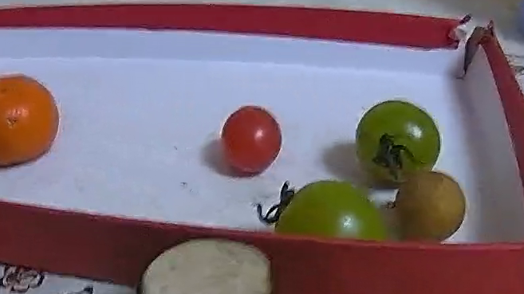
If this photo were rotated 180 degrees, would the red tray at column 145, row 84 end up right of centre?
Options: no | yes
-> yes
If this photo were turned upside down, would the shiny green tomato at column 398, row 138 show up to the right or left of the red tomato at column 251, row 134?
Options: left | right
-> left
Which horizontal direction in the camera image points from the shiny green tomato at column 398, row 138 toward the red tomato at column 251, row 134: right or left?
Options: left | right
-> left
